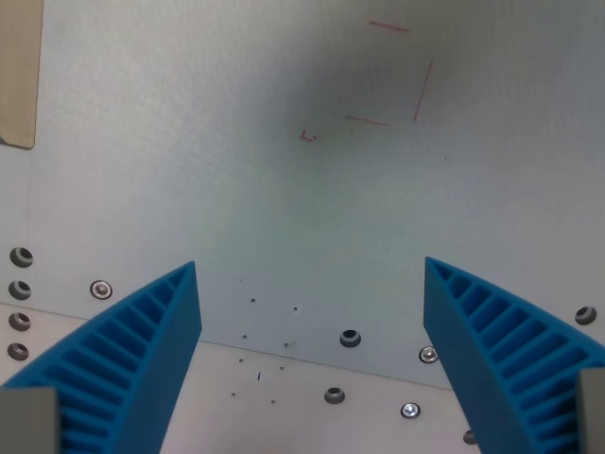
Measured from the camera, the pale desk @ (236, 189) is 43.8cm away.
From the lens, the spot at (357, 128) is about 42.0cm away.
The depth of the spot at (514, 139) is 42.5cm.
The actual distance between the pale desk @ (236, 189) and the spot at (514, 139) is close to 21.0cm.
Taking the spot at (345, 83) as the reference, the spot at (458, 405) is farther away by 11.2cm.
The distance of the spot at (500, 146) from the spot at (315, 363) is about 23.5cm.
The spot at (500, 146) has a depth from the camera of 42.7cm.
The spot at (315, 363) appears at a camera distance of 50.1cm.
